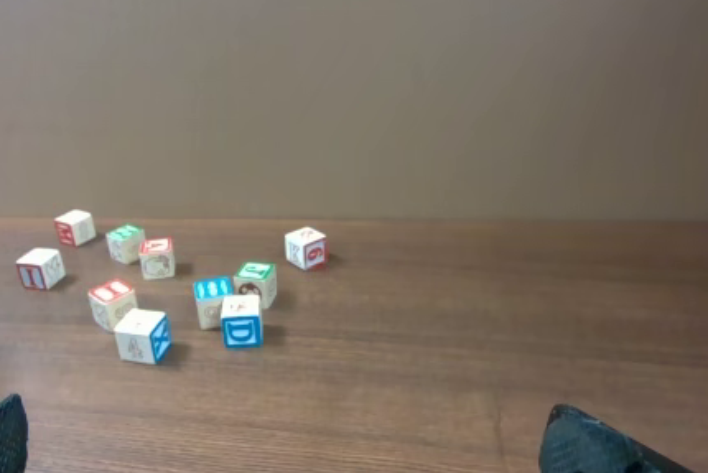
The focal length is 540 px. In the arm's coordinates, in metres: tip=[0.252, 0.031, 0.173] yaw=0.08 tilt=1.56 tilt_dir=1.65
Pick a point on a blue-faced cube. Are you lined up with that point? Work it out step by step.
Blue-faced cube: at (241, 330)
Going straight down, the gripper lands: below the picture
Error right in the picture ≈ -0.045 m
Error up in the picture ≈ 0.268 m
Picture right, in the arm's axes = (cos(yaw), sin(yaw)) = (cos(0.08), sin(0.08)) = (0.997, 0.080)
Picture up, in the arm's axes = (-sin(yaw), cos(yaw)) = (-0.080, 0.997)
Move = error right · picture right + error up · picture up = -0.045 · (0.997, 0.080) + 0.268 · (-0.080, 0.997) = (-0.066, 0.264) m
Target = tip + move = (0.252, 0.031) + (-0.066, 0.264) = (0.186, 0.295) m
Length of the move = √((-0.066)² + 0.264²) = 0.272 m
Lined up (within 0.02 m)? 0.272 ≥ 0.02, so no
